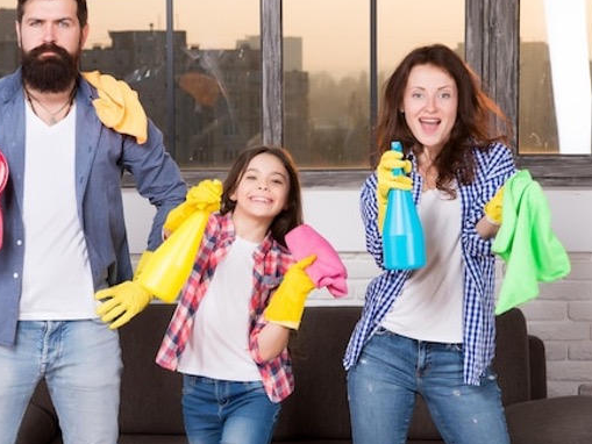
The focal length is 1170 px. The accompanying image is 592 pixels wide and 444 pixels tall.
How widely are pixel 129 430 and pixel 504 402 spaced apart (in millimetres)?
1056

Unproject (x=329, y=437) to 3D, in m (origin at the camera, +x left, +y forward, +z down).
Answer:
(-0.09, 3.26, 0.60)

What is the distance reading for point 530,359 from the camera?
339cm

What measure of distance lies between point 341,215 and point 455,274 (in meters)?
1.18

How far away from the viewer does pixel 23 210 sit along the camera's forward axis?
7.84ft

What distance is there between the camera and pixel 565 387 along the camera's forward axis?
366 cm

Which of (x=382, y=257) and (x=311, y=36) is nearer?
(x=382, y=257)

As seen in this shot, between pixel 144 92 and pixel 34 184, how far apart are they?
140cm

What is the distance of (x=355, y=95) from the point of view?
375 cm

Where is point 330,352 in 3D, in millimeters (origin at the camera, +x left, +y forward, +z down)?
(-99, 3299, 370)

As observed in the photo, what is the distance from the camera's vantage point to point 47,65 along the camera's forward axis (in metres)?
2.38

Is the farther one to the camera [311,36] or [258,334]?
[311,36]

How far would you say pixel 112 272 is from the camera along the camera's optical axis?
2.55 meters

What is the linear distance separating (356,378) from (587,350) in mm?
1436

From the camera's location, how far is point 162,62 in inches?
147

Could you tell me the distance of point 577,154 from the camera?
376 centimetres

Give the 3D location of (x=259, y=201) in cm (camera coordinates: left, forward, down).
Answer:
(8, 255, -4)

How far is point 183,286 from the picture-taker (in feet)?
8.23

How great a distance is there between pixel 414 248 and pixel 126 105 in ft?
2.29

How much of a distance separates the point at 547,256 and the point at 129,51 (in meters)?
1.89

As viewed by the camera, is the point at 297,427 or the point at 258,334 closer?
the point at 258,334
